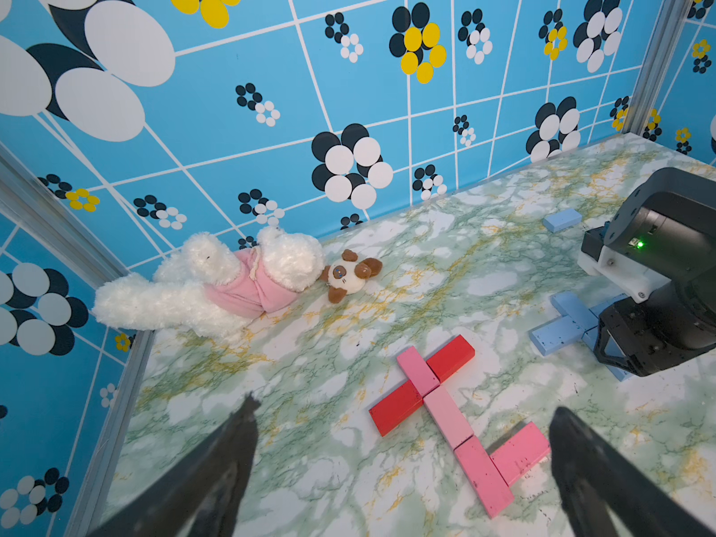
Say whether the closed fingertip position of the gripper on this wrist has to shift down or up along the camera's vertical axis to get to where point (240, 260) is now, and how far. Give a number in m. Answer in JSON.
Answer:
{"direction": "up", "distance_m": 0.058}

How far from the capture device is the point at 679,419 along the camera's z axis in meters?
0.289

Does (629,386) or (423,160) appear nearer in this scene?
(629,386)

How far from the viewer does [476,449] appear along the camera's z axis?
0.318 meters

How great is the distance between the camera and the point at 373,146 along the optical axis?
0.593m

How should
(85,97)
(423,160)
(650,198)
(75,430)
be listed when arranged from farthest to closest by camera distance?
(423,160)
(75,430)
(85,97)
(650,198)

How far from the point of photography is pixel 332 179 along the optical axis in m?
0.616

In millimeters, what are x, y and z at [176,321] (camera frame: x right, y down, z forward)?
(-250, 68, 463)

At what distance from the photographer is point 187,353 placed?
519 mm

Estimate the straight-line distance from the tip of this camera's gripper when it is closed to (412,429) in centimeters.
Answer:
29.9

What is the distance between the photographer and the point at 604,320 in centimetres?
27.9

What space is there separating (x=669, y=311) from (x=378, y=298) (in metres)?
0.361

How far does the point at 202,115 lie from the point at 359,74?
259 millimetres

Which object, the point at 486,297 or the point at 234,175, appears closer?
the point at 486,297

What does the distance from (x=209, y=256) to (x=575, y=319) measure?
48.6cm

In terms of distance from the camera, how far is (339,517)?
0.328m

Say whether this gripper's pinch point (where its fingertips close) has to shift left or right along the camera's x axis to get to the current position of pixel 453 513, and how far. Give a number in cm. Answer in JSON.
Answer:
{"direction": "right", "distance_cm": 8.3}

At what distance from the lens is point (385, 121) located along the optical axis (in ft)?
1.865

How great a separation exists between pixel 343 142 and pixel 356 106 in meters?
0.067

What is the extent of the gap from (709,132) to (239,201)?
1.020 meters

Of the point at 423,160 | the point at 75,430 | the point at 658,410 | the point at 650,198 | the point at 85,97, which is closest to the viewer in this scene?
the point at 650,198

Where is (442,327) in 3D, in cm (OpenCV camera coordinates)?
(12.9, 8.1, 44.0)

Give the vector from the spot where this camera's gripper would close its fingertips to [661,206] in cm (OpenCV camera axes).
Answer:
(20.4, -8.7, 9.0)

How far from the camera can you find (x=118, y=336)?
0.598 m

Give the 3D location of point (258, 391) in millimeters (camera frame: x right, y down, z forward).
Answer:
(-133, 157, 447)

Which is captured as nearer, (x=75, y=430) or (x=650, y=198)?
(x=650, y=198)

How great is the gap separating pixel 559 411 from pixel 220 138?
0.574 metres
